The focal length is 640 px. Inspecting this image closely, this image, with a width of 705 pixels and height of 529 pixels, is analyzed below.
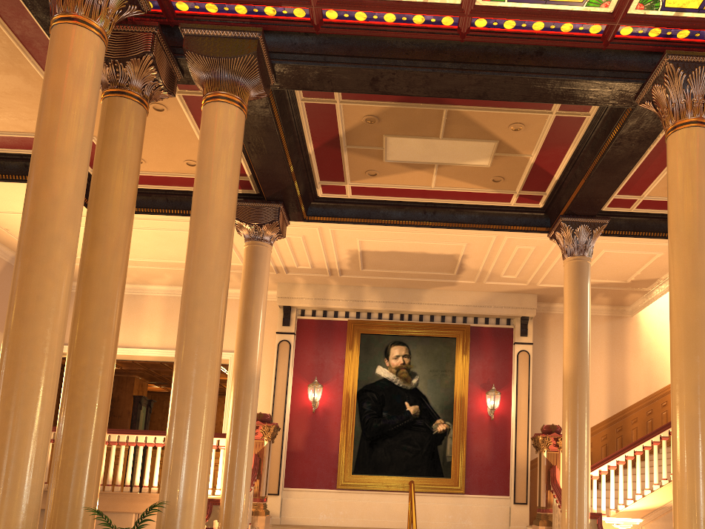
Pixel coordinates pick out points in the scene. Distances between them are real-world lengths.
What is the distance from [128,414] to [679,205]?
1357cm

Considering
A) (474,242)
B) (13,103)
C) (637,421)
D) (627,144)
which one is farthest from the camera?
(637,421)

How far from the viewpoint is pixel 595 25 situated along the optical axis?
18.8 feet

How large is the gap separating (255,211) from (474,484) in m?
7.07

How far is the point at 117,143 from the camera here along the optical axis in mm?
5606

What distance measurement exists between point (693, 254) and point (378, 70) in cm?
314

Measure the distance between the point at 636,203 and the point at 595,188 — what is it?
1298 mm

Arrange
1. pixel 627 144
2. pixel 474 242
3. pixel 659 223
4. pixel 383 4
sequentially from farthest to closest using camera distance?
pixel 474 242 → pixel 659 223 → pixel 627 144 → pixel 383 4

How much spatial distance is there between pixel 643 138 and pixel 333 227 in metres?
5.04

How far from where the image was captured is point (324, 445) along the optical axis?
12.5m

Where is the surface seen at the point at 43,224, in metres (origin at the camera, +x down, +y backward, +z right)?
(-0.23, -4.47, -2.00)

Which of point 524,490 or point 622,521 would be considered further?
point 524,490

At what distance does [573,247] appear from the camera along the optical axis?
849 cm

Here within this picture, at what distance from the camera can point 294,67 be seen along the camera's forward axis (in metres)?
6.15

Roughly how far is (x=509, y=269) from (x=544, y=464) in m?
4.07

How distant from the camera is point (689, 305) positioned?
494cm

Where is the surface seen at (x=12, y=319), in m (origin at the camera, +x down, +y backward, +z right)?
(0.36, -4.27, -2.14)

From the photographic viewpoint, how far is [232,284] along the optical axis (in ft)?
44.8

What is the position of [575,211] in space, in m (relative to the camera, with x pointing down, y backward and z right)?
(-0.68, -8.37, 2.87)

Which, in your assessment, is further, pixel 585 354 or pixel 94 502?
pixel 585 354

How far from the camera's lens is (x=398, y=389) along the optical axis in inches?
505

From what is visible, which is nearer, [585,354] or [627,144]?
[627,144]

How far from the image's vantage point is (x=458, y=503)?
12.0 meters
